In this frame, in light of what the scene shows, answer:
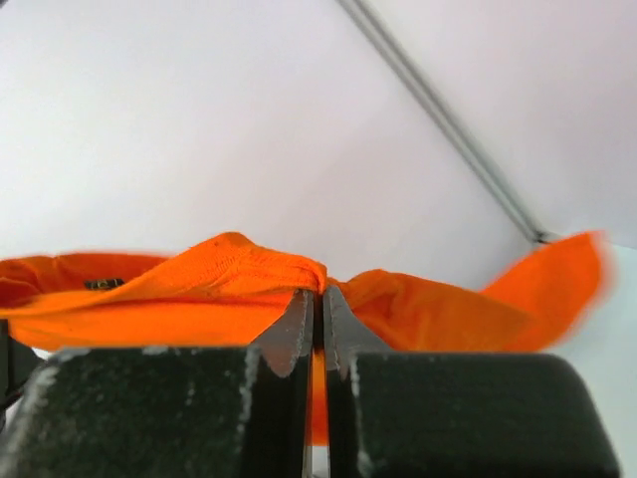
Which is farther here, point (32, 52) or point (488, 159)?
point (488, 159)

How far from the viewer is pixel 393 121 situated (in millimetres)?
721

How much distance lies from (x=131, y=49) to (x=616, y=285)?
0.864 metres

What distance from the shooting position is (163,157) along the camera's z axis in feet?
2.024

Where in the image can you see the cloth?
[199,284]

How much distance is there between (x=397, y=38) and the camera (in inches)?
24.99

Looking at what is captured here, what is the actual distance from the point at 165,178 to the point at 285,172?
0.659 ft

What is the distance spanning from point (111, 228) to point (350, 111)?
45.8cm

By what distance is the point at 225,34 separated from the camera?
604 millimetres

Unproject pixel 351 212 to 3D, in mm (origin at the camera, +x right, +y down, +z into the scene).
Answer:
(74, -53, 740)

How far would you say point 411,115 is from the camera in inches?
28.66

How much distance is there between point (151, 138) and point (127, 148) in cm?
4.0

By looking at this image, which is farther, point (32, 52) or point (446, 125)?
point (446, 125)

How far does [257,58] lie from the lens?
0.626 m

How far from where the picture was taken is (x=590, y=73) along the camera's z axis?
0.411 metres

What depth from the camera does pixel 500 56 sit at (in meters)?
0.489

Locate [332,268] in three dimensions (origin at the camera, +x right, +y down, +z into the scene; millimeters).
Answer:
(37, 56, 756)
